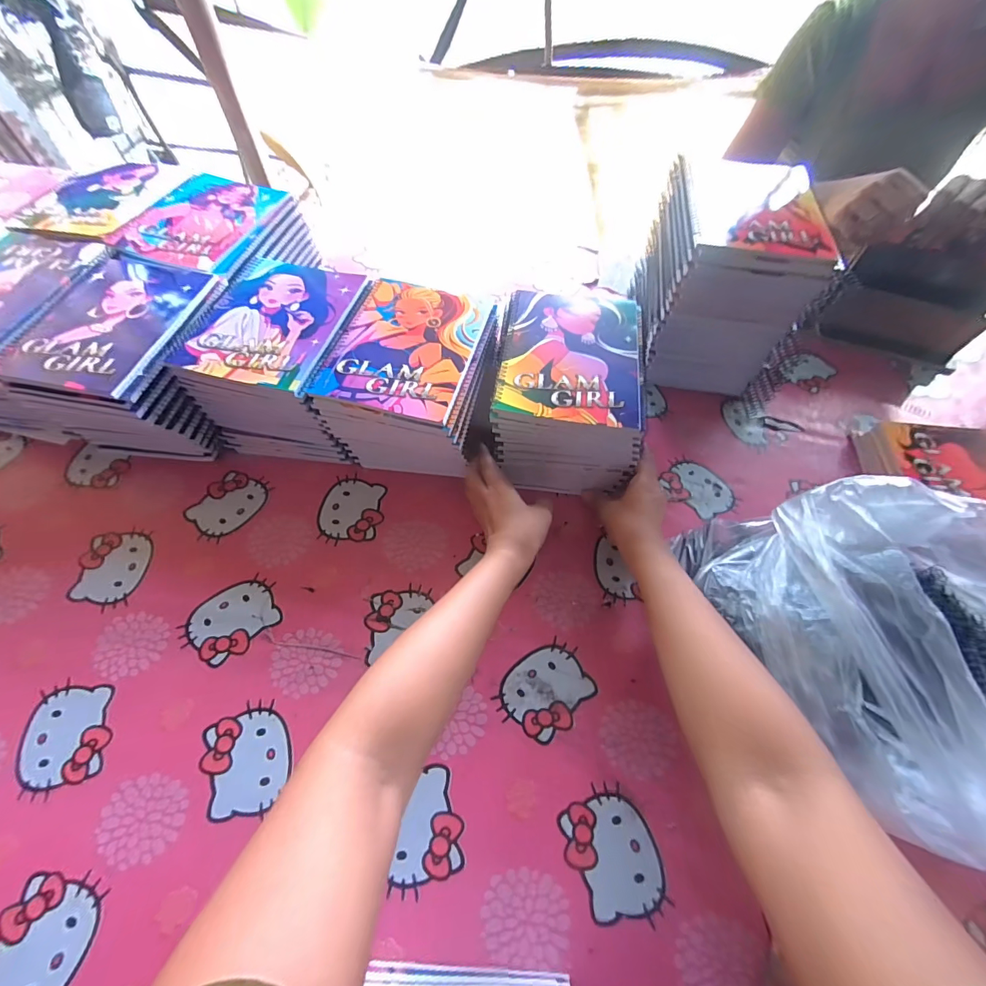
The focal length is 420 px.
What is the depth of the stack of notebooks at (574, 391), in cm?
51.0
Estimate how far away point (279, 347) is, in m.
0.47
